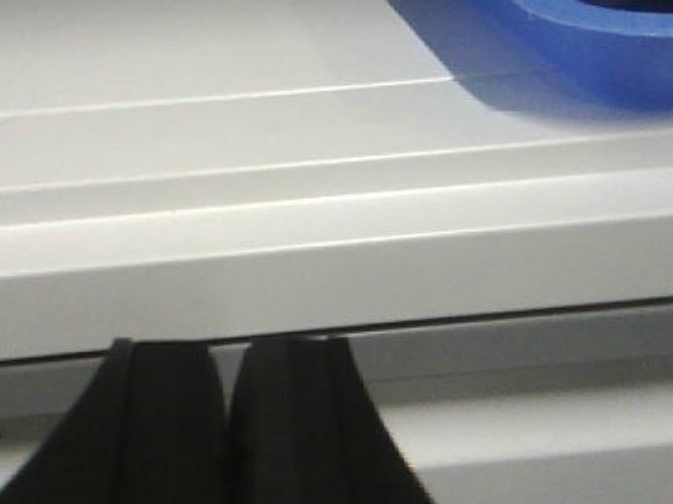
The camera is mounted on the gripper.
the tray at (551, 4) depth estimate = 25.4 cm
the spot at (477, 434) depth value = 25.4 cm
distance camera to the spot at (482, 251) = 21.8 cm
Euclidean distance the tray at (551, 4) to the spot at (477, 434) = 11.7 cm
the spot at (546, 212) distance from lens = 22.3 cm
